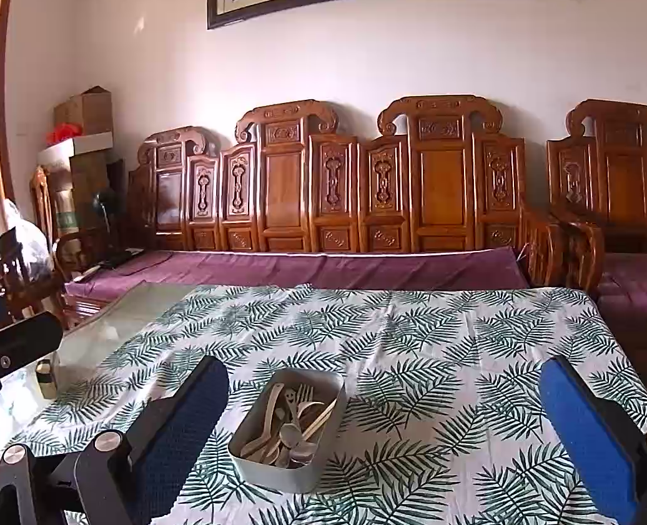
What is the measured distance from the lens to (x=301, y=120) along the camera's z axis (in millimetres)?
1656

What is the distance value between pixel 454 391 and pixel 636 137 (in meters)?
1.44

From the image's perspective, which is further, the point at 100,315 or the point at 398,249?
the point at 398,249

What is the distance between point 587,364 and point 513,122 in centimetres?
118.2

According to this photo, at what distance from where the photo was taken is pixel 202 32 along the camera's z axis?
1710mm

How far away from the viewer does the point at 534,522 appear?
32.4cm

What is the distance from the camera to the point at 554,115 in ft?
4.32

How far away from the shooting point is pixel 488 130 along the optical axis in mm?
1398

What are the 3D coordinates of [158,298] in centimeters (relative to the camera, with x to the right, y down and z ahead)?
(-50.8, 11.0, 109.9)

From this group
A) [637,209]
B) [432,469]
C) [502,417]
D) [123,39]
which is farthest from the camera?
[123,39]

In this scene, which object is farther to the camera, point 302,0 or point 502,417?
point 302,0

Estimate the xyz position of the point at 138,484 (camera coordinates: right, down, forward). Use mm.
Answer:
(-44, 50, 70)

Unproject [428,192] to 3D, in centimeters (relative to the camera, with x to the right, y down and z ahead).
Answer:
(42.7, -28.9, 152.5)

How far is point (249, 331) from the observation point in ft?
2.87

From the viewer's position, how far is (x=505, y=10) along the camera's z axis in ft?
4.05

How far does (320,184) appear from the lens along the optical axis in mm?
1678

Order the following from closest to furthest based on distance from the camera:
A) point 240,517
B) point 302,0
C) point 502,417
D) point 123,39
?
point 240,517
point 502,417
point 302,0
point 123,39

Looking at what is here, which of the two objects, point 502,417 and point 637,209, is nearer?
point 502,417

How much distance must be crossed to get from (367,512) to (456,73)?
5.172ft

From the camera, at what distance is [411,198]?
61.06 inches

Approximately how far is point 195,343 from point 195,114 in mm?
1462

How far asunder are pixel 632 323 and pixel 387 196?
1076 millimetres

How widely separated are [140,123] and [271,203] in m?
1.05
